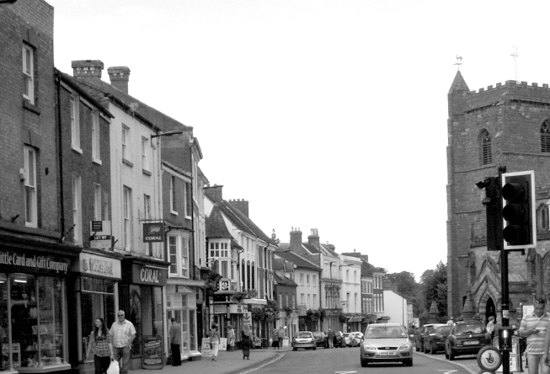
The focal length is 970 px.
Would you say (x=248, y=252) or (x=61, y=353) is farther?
(x=248, y=252)

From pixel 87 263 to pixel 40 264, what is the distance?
3203 millimetres

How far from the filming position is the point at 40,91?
25.5 meters

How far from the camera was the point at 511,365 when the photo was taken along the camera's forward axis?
76.8ft

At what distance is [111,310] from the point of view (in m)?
30.3

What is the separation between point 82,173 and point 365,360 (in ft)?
34.9

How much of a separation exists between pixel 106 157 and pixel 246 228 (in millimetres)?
44343

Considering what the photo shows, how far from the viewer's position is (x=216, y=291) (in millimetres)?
55722

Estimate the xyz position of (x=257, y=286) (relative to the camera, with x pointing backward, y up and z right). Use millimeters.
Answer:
(-76852, -7875, -1398)

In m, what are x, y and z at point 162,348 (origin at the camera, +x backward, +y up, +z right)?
(-34.96, -5.80, -4.03)

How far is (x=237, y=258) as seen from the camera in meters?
68.0

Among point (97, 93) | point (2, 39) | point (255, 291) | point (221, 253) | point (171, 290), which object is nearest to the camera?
point (2, 39)

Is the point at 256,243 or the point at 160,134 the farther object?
the point at 256,243

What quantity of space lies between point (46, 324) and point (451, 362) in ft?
50.0

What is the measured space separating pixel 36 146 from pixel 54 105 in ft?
6.45

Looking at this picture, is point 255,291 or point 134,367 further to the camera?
point 255,291

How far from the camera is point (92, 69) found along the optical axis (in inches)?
1791

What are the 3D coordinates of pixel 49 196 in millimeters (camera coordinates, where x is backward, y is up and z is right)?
(-25492, -255, -5929)

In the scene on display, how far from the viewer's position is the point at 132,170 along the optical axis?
34.6m

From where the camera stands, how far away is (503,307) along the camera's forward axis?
14.2 m

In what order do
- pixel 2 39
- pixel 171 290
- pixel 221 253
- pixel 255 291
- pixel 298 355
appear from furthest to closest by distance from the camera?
pixel 255 291, pixel 221 253, pixel 298 355, pixel 171 290, pixel 2 39

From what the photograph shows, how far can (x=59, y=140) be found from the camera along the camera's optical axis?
2654 centimetres

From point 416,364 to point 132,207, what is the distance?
11.2m
